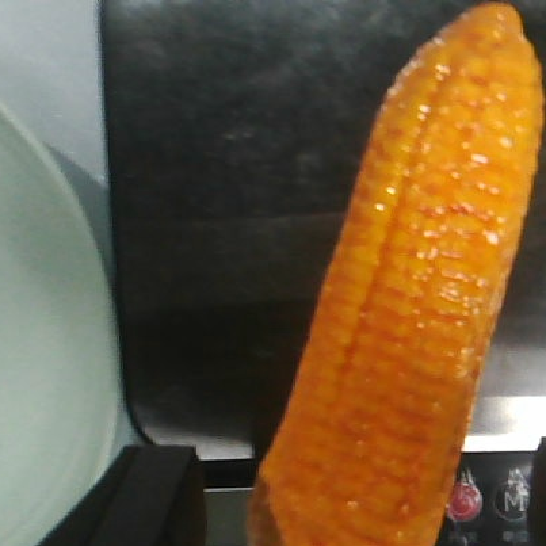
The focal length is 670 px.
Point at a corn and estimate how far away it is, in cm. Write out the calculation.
Pixel: (357, 473)
Edges: (326, 279), (490, 334)
Apparent size = sqrt((490 - 326)^2 + (334 - 279)^2) = 173 px
Actual size ≈ 3.5 cm
Depth = focal length * actual size / apparent size = 670 * 3.5 / 173 = 13.6 cm
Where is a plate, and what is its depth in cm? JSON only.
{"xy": [19, 358], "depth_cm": 21.3}
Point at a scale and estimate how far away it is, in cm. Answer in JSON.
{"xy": [241, 105], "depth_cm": 16.7}
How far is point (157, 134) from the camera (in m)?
0.170
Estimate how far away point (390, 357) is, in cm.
13.0
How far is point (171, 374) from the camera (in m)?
0.175
